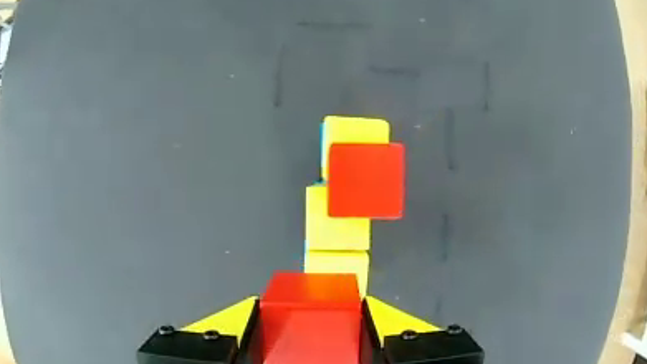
Let's figure out how wide the red cube near [366, 171] is. Report lengths in centimetres. Spell it out.
three centimetres

Report the depth value at the red cube near [366, 171]. Report lengths in centimetres. Spell it out.
thirteen centimetres

Depth reading at the yellow cube near [343, 262] in centimetres? Spell it out.
seventeen centimetres

how far apart the yellow cube near [343, 262] and the red cube near [366, 171]
Report lengths in centimetres. Spell it out.
five centimetres

